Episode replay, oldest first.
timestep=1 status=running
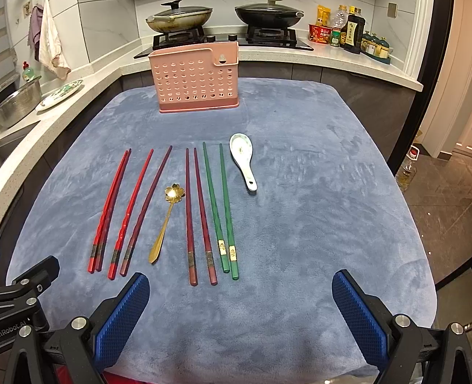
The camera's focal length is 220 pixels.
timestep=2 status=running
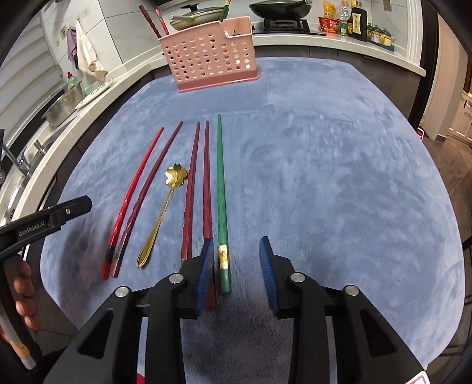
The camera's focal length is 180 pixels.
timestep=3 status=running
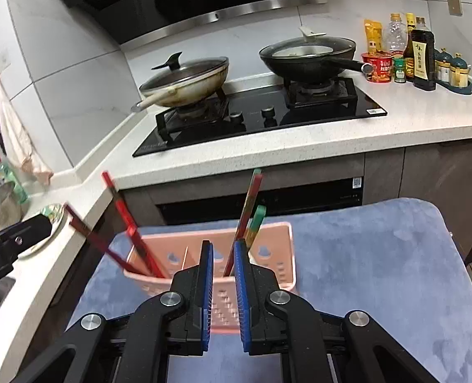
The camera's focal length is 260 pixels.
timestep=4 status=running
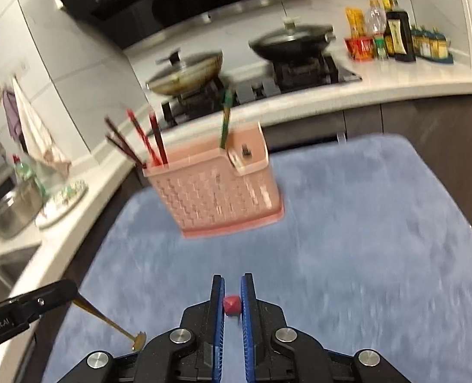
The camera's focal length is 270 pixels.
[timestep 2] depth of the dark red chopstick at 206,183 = 188 mm
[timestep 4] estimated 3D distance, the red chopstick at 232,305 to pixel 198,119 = 662 mm
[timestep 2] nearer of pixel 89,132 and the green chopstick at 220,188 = The green chopstick at 220,188
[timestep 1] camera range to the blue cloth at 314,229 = 268 mm
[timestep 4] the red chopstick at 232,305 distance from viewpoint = 310 mm
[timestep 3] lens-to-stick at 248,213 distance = 253 mm
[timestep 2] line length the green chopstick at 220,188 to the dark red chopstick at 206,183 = 19 mm
